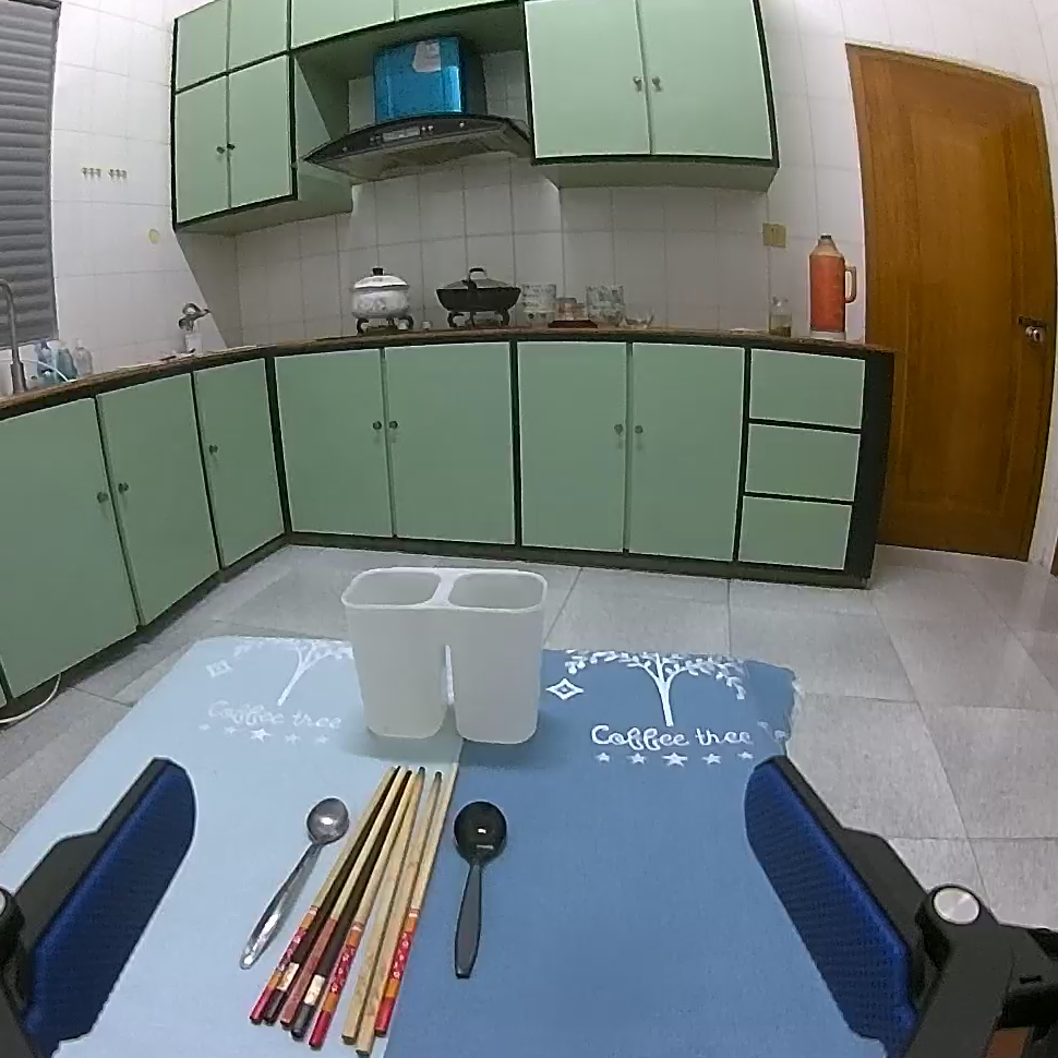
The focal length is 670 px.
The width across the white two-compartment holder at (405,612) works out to 14.1 centimeters.
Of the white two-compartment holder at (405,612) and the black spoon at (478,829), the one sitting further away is the white two-compartment holder.
